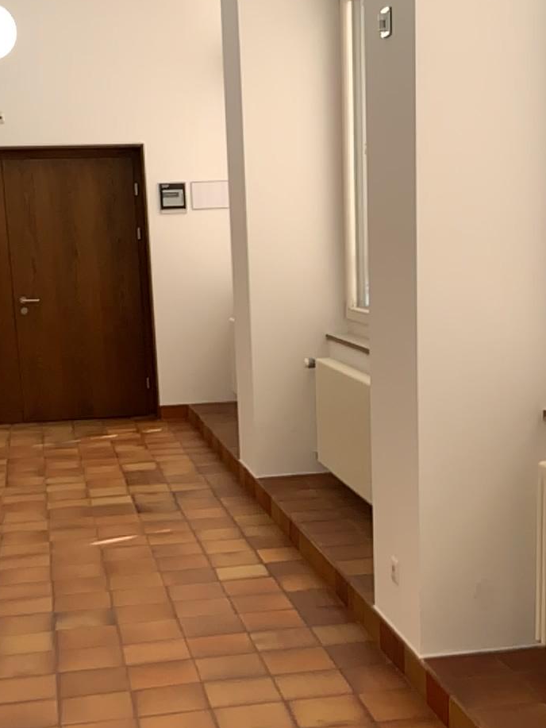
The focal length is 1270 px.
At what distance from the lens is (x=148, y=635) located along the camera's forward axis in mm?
4890

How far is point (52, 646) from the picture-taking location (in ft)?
15.7

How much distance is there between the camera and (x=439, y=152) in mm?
4097

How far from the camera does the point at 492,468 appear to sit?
420cm

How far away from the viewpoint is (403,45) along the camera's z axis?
418cm

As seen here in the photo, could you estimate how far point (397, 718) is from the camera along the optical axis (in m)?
4.01

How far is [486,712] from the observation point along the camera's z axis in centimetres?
381

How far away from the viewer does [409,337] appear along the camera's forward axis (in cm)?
429

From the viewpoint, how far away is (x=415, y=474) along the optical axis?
14.0ft
